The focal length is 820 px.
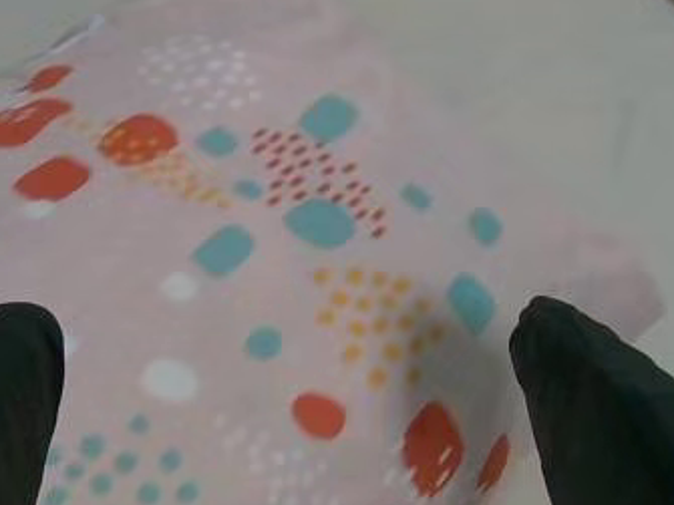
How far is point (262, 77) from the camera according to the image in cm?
40.0

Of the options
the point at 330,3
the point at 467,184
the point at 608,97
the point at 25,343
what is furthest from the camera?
the point at 608,97

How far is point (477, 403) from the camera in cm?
34.9

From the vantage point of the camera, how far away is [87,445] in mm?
259

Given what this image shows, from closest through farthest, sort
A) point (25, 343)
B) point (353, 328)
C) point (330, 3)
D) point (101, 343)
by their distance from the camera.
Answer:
point (25, 343)
point (101, 343)
point (353, 328)
point (330, 3)

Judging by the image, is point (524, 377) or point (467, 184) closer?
point (524, 377)

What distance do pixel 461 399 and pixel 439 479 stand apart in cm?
3.4

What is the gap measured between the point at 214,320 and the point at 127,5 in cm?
23.2

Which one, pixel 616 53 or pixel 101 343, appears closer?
pixel 101 343

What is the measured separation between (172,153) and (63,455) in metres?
0.144

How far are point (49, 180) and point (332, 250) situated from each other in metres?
0.121

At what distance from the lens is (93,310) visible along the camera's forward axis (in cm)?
28.9

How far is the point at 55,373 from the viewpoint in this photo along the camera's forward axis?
104 millimetres

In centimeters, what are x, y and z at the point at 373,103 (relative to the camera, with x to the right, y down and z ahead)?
(1.8, -7.5, 42.0)

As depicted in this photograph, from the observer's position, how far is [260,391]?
294 mm

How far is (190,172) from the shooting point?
345 millimetres

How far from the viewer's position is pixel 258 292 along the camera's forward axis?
1.044 feet

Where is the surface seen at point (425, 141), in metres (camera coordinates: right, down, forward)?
(0.043, -0.055, 0.418)

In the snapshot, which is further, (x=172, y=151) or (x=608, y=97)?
(x=608, y=97)

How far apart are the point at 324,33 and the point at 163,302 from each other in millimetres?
216

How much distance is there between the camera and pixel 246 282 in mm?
318

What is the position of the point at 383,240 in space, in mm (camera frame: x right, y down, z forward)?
(19, -5, 360)
